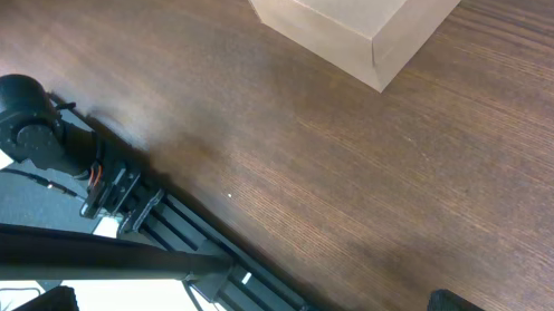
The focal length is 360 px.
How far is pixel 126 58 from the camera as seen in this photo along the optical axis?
21.85 inches

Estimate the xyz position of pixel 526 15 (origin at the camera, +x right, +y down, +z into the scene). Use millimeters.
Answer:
(246, -139, 379)

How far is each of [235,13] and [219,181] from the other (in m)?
0.239

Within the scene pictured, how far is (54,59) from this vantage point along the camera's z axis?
0.617m

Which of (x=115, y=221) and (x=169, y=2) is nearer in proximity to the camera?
(x=115, y=221)

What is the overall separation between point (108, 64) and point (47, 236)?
0.437 meters

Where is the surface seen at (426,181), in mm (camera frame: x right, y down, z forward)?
(144, 25, 361)

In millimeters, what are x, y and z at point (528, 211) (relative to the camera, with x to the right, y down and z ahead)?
(219, 49, 326)

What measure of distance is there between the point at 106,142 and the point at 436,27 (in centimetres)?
42.2

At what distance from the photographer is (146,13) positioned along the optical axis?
22.39 inches

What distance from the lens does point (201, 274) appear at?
344mm

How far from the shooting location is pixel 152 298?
41.6 centimetres

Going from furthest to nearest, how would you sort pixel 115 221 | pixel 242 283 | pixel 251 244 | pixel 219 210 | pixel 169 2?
pixel 169 2
pixel 115 221
pixel 219 210
pixel 251 244
pixel 242 283

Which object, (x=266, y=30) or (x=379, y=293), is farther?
(x=266, y=30)

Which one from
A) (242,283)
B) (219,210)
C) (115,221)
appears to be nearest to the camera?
(242,283)

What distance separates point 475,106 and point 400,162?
0.088 metres

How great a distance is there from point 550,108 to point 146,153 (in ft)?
1.476

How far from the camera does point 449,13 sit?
406 millimetres

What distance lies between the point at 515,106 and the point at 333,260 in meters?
0.226

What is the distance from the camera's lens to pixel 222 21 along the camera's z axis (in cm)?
51.0

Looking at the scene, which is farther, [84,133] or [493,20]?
[84,133]

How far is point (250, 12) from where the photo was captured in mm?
498

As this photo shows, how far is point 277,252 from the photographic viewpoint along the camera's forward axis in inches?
15.17
